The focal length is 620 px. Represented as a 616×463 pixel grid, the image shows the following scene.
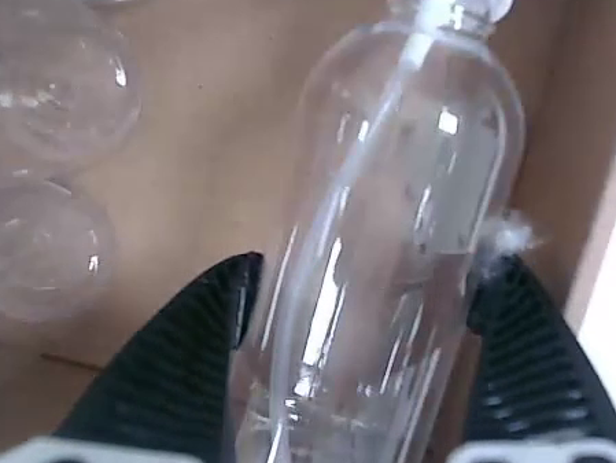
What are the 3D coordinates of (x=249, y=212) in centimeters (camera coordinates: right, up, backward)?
(-1.6, 0.5, -17.3)

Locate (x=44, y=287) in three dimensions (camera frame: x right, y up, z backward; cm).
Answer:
(-7.2, -1.5, -18.0)

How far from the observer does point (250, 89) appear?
16.7cm

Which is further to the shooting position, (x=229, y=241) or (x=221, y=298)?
(x=229, y=241)

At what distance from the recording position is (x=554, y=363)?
0.316 feet

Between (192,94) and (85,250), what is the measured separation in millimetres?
52

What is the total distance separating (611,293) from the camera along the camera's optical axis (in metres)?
0.161

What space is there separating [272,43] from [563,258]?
0.093 metres

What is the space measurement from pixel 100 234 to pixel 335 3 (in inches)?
3.51

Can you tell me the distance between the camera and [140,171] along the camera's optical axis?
173mm

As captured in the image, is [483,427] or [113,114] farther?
[113,114]

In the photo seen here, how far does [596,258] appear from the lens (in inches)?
4.47

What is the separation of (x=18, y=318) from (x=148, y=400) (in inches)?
4.19

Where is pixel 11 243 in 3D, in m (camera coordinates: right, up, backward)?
(-0.080, -0.003, -0.179)

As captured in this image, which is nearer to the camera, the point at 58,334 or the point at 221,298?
the point at 221,298

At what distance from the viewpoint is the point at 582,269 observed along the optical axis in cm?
11.4

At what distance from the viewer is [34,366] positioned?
0.604 ft

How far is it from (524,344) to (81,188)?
0.412 ft

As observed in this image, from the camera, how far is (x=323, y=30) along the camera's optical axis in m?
0.162

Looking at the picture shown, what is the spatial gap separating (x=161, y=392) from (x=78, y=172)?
0.097 meters

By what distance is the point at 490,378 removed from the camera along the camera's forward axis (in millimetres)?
96
